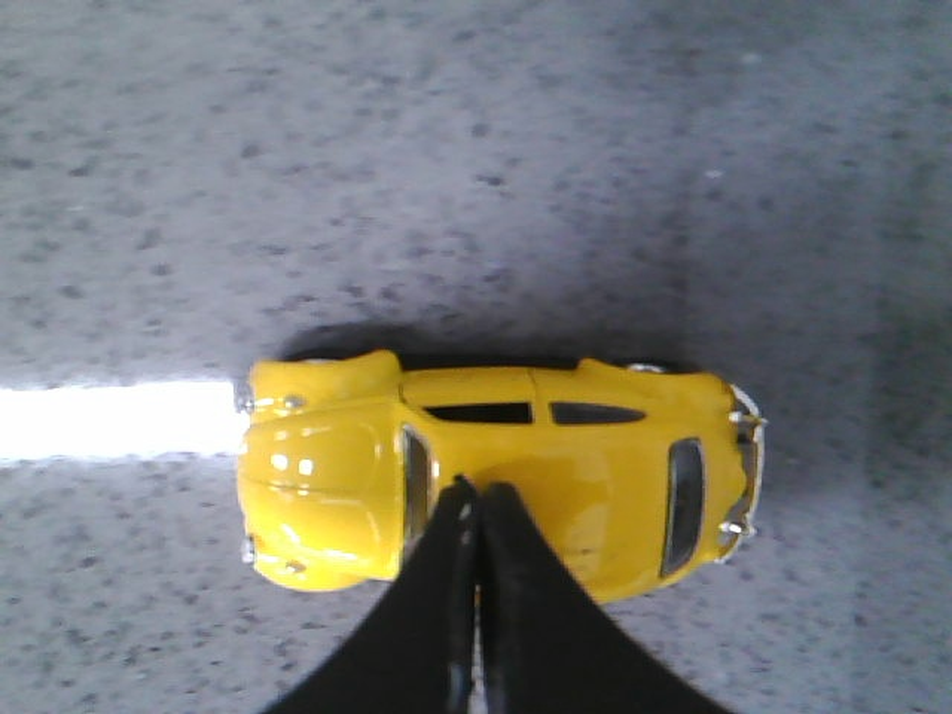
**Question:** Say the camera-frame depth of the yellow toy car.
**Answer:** 132 mm

